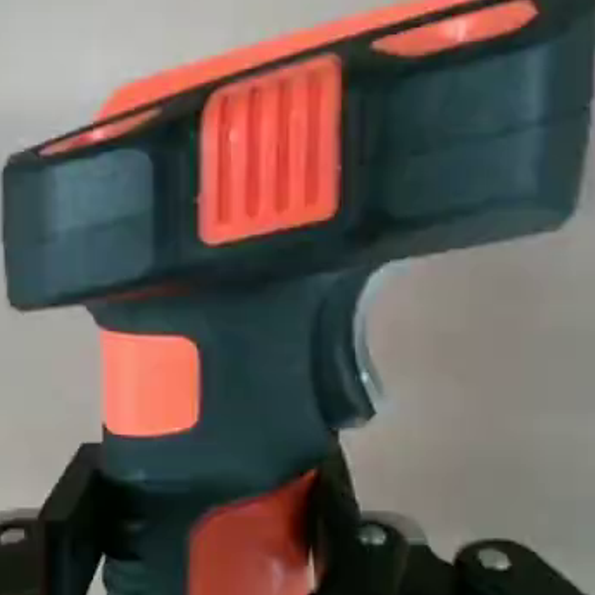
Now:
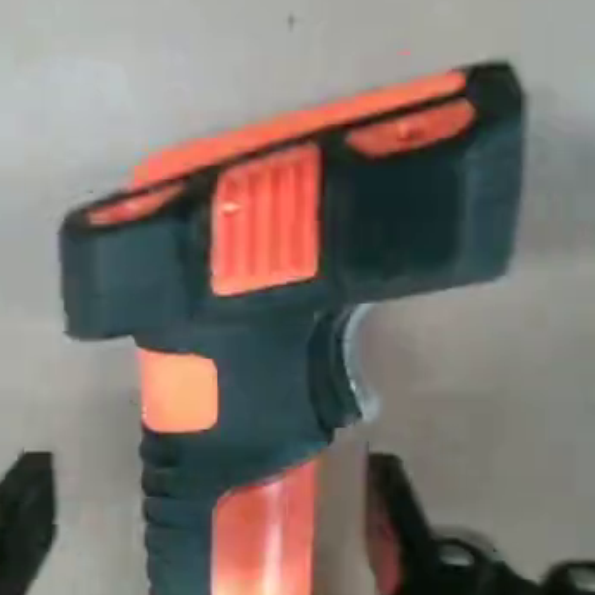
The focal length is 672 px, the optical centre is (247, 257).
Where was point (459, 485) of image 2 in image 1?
hidden
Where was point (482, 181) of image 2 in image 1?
moved
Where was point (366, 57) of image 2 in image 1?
hidden
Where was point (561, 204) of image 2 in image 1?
hidden
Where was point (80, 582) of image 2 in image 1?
hidden
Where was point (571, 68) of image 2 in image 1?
hidden
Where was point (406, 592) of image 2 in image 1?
on the gripper
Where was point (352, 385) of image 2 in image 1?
moved
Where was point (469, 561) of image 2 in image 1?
on the gripper
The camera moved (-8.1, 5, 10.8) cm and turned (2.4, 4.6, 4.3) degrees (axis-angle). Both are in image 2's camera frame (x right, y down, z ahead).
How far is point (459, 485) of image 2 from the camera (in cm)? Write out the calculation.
In image 1: hidden, so can't triangulate
Depth ≈ 20.1 cm
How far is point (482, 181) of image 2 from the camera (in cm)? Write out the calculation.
In image 1: it moved, so can't triangulate
Depth ≈ 11.8 cm
